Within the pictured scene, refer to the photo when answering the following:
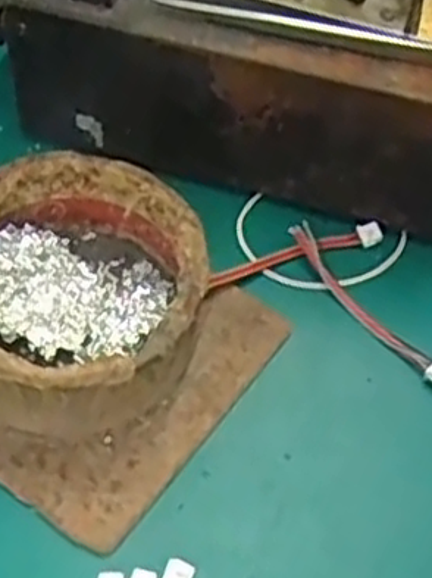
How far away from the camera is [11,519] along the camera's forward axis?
27.7 cm

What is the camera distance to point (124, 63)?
317 mm

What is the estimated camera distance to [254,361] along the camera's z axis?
0.31m

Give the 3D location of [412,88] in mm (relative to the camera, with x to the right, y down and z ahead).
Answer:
(62, -64, 295)

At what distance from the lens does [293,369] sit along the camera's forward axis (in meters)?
0.31

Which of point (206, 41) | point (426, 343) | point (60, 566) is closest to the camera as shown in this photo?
point (60, 566)

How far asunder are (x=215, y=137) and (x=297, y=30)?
52 millimetres

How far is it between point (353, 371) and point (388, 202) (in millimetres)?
63

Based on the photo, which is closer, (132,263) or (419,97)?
(419,97)

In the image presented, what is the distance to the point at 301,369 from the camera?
314 millimetres

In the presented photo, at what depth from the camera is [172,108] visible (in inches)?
12.91

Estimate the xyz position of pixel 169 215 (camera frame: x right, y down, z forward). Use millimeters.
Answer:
(-15, -24, 296)

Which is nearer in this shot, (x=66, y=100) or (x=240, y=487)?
(x=240, y=487)

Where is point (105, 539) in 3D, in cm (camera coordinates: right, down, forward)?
(-3.2, 7.2, 27.5)

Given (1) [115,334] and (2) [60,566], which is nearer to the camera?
(2) [60,566]

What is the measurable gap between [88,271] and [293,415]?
84 mm

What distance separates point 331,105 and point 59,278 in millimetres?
108

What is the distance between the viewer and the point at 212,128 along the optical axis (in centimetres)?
33.0

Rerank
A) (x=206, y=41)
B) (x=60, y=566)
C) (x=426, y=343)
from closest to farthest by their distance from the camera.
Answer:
1. (x=60, y=566)
2. (x=206, y=41)
3. (x=426, y=343)

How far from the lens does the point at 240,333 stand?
0.32 m

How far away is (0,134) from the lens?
1.187 feet

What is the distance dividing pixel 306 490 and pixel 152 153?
0.448 feet

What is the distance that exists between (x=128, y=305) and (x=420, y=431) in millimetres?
105
